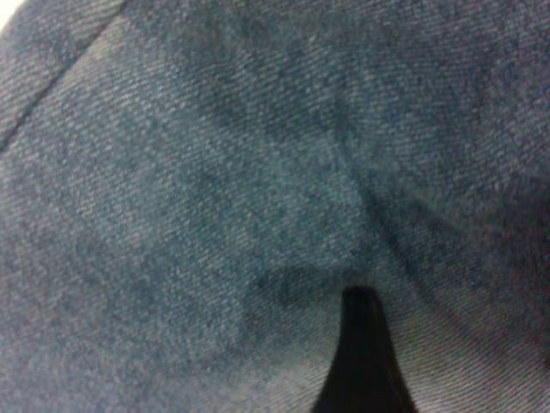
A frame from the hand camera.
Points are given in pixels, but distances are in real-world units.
line length the spot at pixel [155, 308] to the spot at pixel [345, 36]: 75 millimetres
line length the spot at pixel [158, 133] to the spot at pixel [253, 281]: 40 millimetres
line length the spot at pixel [429, 162] to the spot at pixel [406, 303]: 33 millimetres
